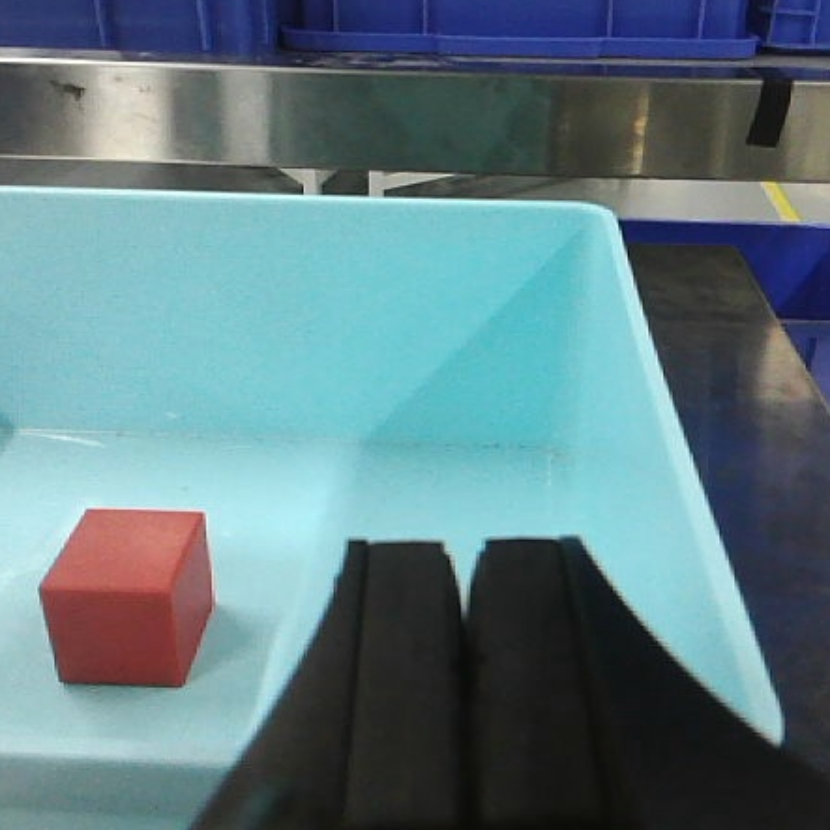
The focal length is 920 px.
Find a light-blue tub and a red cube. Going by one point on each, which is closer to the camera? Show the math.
Light-blue tub: pixel (480, 362), depth ≈ 35.7 cm
Red cube: pixel (126, 594), depth ≈ 23.9 cm
Depths: 23.9 < 35.7
Closer to the camera: red cube
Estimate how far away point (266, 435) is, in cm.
37.0
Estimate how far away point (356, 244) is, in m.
0.339
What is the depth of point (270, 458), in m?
0.357
